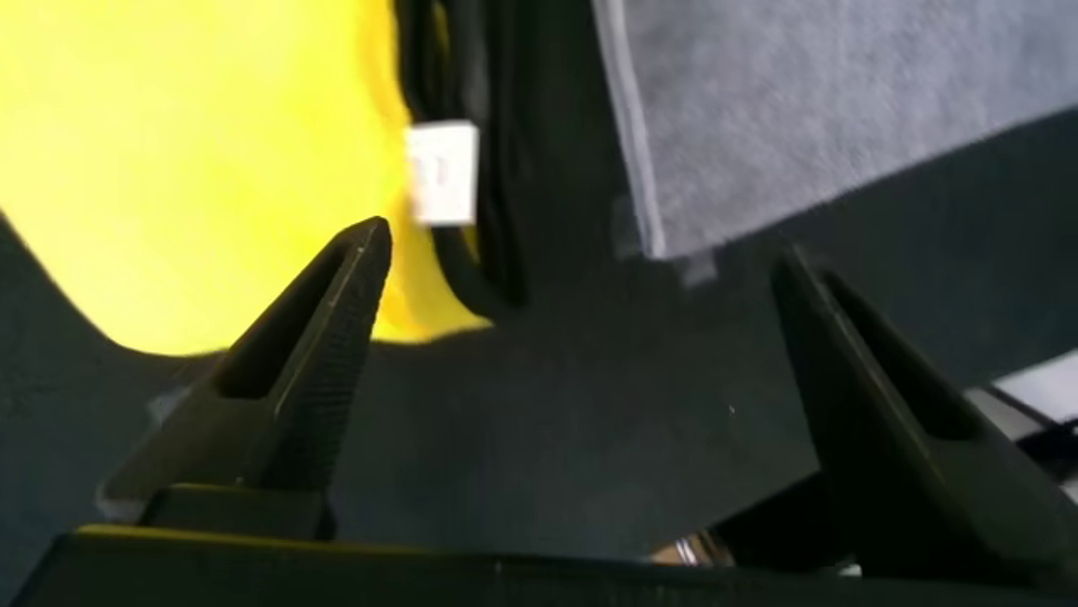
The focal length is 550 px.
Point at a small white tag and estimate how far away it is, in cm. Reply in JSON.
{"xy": [443, 142], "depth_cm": 13.0}
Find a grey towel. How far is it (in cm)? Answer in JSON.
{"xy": [787, 98], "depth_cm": 21.6}
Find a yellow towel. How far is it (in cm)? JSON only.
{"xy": [204, 115], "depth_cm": 15.4}
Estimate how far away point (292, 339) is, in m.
0.09
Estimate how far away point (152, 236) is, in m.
0.16
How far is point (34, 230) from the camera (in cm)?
15.1
